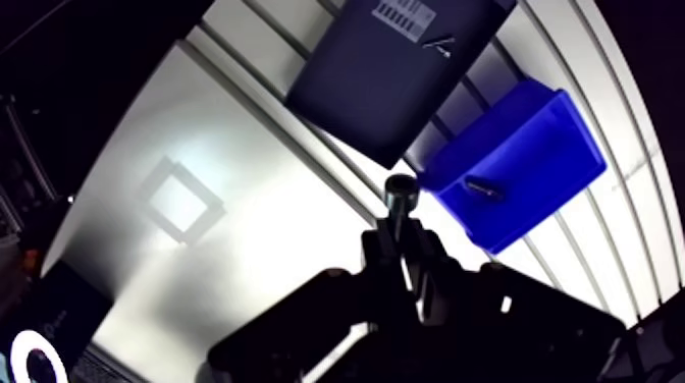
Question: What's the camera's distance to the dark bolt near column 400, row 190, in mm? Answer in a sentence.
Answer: Along the camera's viewing axis, the dark bolt near column 400, row 190 is 159 mm out.

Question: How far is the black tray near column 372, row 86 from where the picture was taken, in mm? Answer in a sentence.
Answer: Measured from the camera, the black tray near column 372, row 86 is 366 mm away.

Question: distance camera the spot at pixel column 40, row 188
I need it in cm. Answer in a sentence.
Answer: The z-distance from the camera to the spot at pixel column 40, row 188 is 152.3 cm.

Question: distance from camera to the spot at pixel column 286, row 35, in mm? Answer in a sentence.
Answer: From the viewpoint of this photo, the spot at pixel column 286, row 35 is 358 mm away.

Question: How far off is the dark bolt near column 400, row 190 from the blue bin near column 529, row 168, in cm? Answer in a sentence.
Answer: A straight line from the blue bin near column 529, row 168 to the dark bolt near column 400, row 190 would be 30.7 cm long.

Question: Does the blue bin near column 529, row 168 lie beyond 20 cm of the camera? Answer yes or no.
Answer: yes

